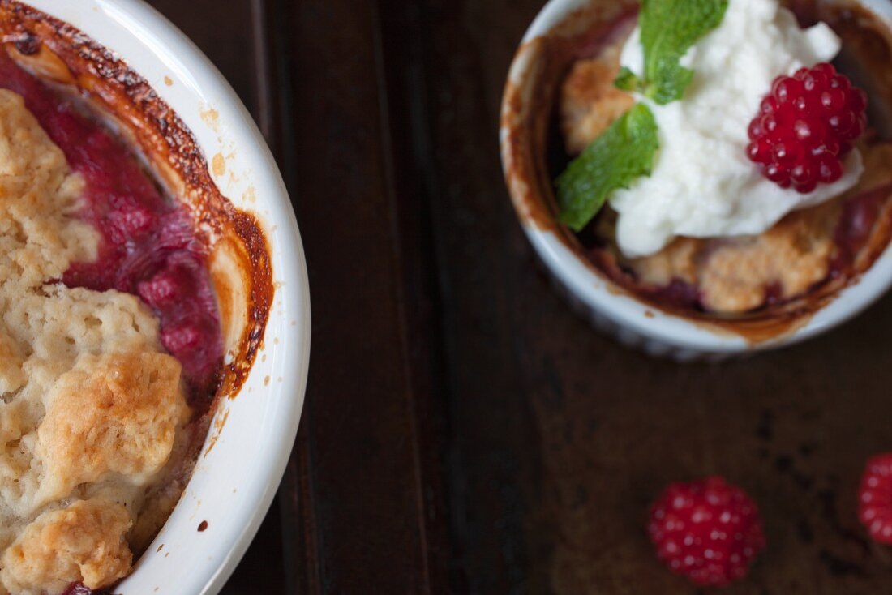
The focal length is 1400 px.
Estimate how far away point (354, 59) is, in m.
0.249
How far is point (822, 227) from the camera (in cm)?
24.9
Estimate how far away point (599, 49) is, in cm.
25.6
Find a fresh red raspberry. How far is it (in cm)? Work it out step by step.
Pixel: (808, 127)
Opposite edges: (770, 180), (843, 74)
Size in pixels = sqrt((843 - 770)^2 + (180 - 74)^2) = 129 px
True size ≈ 2.1 cm
Depth = focal length * true size / size in pixels = 1400 * 2.1 / 129 = 22.8 cm
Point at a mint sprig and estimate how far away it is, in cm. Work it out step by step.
Pixel: (607, 166)
Opposite edges: (560, 220), (653, 114)
Size in pixels = sqrt((653 - 560)^2 + (220 - 114)^2) = 141 px
True size ≈ 2.4 cm
Depth = focal length * true size / size in pixels = 1400 * 2.4 / 141 = 23.8 cm
